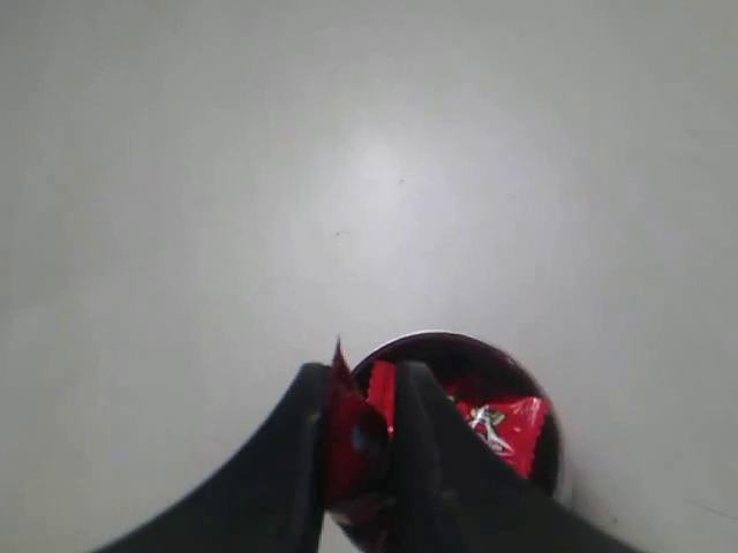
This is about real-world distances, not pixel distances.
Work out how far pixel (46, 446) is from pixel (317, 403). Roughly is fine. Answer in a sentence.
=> The vector from pixel (46, 446) to pixel (317, 403) has a length of 24cm.
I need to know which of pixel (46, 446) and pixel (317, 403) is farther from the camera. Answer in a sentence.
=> When pixel (46, 446) and pixel (317, 403) are compared by camera distance, the farther is pixel (46, 446).
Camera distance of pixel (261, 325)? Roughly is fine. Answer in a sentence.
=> The photo places pixel (261, 325) at a depth of 28cm.
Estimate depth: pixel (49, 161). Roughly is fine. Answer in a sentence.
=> The distance between the lens and pixel (49, 161) is 37cm.
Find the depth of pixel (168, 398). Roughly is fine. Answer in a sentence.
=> The camera is separated from pixel (168, 398) by 27cm.
